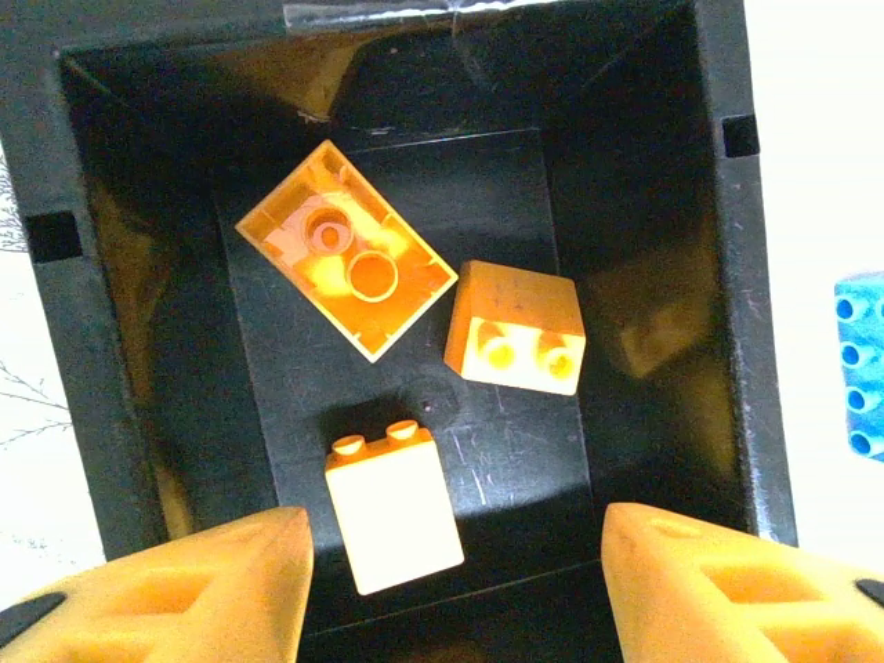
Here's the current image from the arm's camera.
- What lateral offset do the fingertips have to make up to be aligned with the black bin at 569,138? Spell it out.
- right thirty-two millimetres
- Give me the side offset to the blue lego at 858,293, measured from the fingertips. Spell it out.
- right one hundred thirty-five millimetres
- How do I reposition the tool tip sideways and up or down so it's aimed at the orange-yellow lego at 326,228? Spell it out.
- left thirty-two millimetres and up thirty-six millimetres
- Need depth of the blue lego at 858,293 from the camera. Spell it out.
- one hundred seventy-seven millimetres
- Ignoring left-right and up-down, how far ahead of the fingers along the gripper's pointing direction is the orange-yellow lego at 326,228? Spell it out.
- sixty-four millimetres
